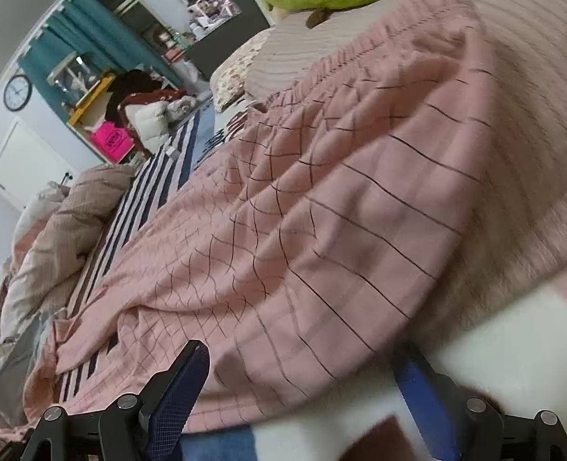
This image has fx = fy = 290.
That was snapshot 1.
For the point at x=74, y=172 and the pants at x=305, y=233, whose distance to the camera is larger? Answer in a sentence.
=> The point at x=74, y=172 lies farther out.
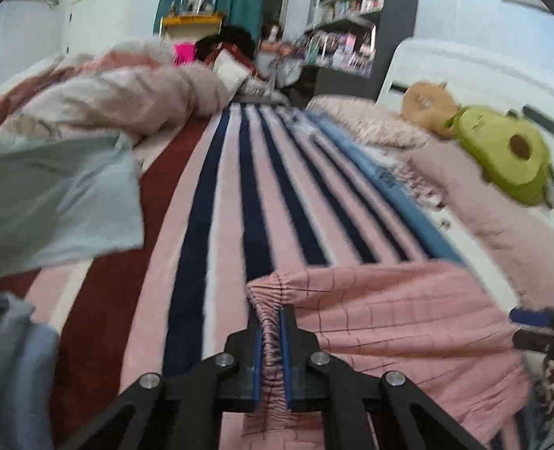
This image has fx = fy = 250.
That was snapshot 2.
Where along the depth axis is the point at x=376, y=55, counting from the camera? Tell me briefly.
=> Approximately 1119 millimetres.
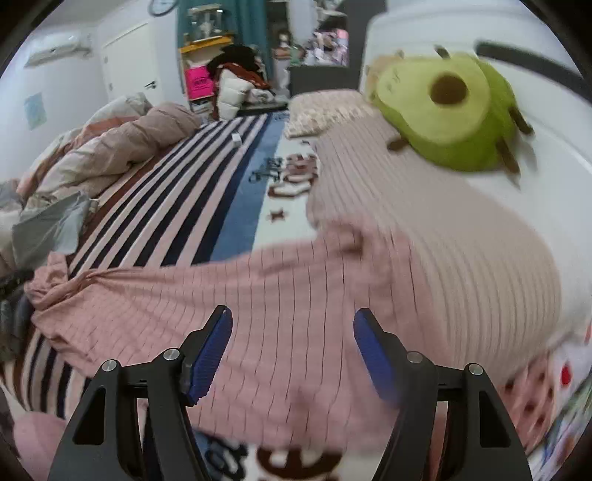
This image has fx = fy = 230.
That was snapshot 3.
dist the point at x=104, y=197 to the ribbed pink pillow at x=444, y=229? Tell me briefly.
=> Close to 900 millimetres.
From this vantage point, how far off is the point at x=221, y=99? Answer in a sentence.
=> It's about 1530 millimetres away.
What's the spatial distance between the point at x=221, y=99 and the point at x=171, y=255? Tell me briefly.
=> approx 1783 millimetres
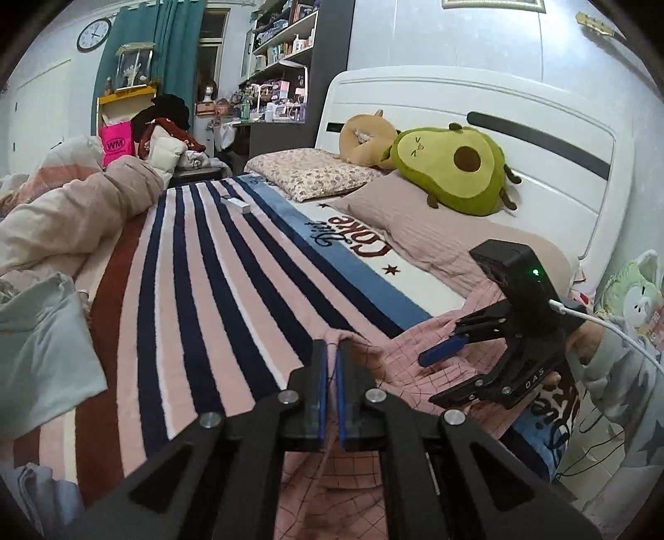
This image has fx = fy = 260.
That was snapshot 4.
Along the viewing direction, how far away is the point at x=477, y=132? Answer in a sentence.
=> That's 575 millimetres.
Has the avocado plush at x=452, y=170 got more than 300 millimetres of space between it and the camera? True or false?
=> true
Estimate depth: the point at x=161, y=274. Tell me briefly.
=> 416 millimetres, roughly.
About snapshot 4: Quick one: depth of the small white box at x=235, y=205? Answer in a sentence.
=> Its depth is about 721 millimetres.
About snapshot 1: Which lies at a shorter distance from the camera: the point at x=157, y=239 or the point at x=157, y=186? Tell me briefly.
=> The point at x=157, y=239.
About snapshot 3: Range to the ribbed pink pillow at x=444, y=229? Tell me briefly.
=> 208 millimetres.
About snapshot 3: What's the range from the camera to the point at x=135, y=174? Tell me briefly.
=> Maybe 669 millimetres.
